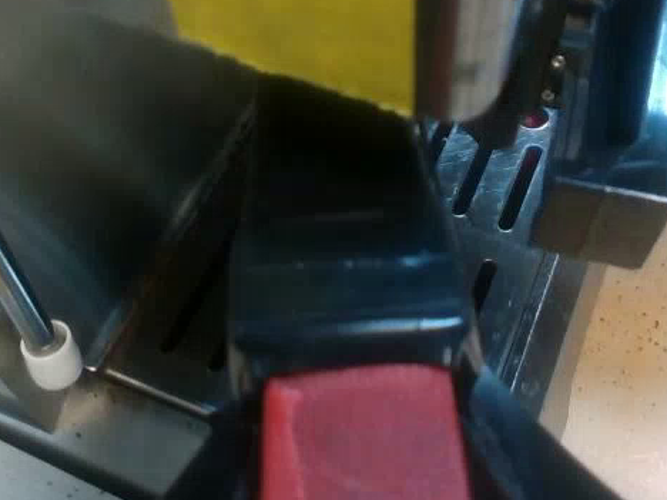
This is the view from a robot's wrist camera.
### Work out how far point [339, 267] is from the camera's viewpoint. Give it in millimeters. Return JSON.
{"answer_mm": 88}

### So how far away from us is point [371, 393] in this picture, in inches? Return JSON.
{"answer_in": 3.3}

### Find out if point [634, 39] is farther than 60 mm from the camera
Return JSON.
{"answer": true}

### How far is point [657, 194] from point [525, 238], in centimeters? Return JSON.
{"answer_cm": 13.6}

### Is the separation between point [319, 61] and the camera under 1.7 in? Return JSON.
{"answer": false}

